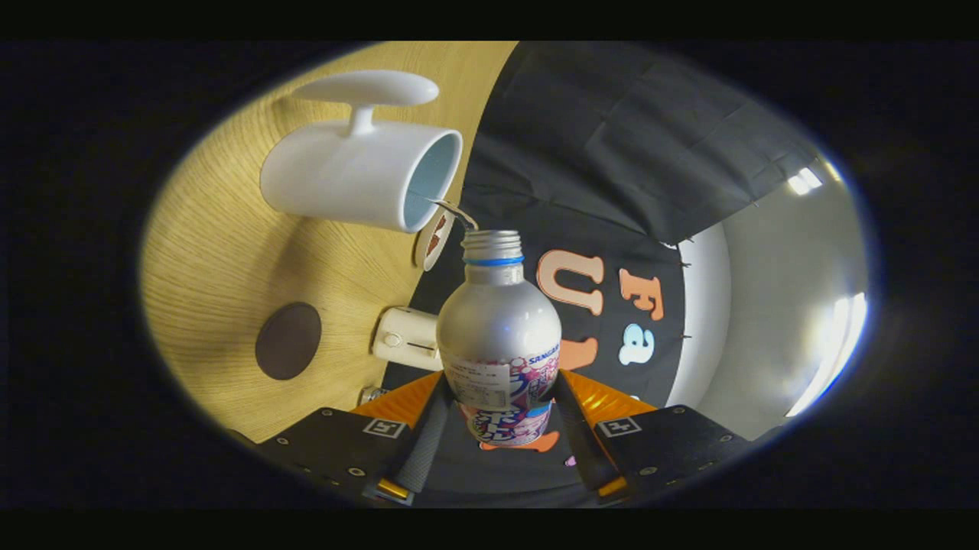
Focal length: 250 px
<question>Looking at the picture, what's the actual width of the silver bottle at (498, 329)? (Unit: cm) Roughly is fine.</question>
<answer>I'd put it at 6 cm.</answer>
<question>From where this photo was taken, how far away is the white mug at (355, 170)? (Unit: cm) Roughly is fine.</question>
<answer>Depth: 7 cm.</answer>
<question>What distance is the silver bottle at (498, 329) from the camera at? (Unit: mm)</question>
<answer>Its depth is about 100 mm.</answer>
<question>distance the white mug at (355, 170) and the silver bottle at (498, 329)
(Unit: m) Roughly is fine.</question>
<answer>Roughly 0.09 m.</answer>
